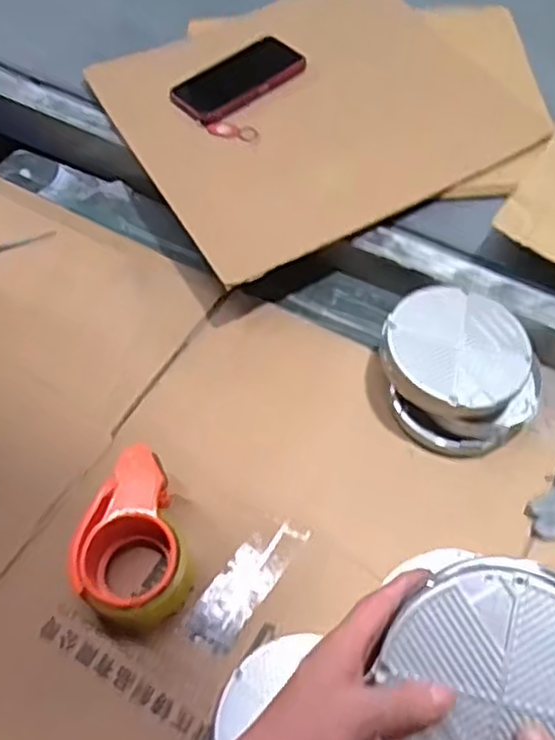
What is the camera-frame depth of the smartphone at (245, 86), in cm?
90.5
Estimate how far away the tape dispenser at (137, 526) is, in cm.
63.2
